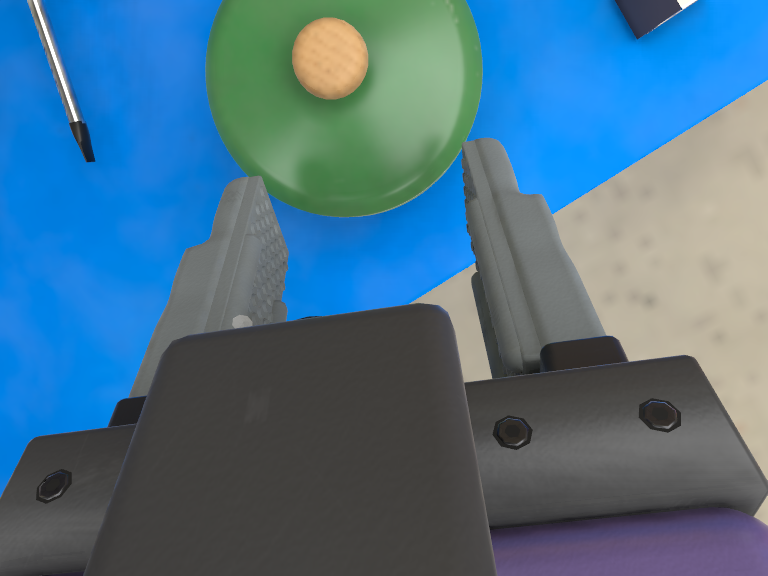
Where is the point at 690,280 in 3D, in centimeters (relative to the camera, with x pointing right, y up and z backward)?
(34.8, 0.9, -62.4)

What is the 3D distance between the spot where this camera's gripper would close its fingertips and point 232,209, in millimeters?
39

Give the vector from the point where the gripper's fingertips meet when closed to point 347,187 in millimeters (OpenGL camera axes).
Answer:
(-7, 7, -20)

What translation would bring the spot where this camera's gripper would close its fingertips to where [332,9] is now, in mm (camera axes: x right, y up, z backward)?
(-11, 59, -8)

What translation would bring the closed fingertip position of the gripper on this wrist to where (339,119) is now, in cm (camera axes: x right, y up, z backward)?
(-0.9, 2.7, -1.3)

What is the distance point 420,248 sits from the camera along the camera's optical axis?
267 millimetres

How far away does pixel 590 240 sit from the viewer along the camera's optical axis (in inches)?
24.57

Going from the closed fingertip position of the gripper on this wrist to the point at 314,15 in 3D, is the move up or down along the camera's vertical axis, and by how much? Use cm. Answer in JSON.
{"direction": "up", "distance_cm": 5.7}

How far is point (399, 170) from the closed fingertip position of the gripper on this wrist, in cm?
2.4

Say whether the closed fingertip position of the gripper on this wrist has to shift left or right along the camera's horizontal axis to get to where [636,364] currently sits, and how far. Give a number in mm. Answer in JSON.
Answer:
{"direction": "right", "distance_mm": 38}

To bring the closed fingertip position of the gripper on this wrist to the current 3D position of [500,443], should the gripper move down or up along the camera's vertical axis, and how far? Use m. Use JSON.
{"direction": "down", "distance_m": 0.044}

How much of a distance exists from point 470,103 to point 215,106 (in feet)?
0.268

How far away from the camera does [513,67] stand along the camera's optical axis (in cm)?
25.1

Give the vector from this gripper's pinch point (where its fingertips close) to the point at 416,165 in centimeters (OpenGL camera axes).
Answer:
(1.5, 1.4, -1.7)

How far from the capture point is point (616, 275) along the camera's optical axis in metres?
0.629

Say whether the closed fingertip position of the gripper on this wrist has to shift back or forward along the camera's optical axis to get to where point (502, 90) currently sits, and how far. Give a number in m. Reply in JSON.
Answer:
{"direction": "forward", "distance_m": 0.096}

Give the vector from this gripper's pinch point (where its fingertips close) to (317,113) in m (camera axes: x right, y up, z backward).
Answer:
(-0.016, 0.029, -0.013)

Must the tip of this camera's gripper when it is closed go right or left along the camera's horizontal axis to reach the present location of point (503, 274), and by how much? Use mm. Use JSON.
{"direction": "right", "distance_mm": 27}

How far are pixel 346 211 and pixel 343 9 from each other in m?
0.060

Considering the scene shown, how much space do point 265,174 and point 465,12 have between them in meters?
0.080
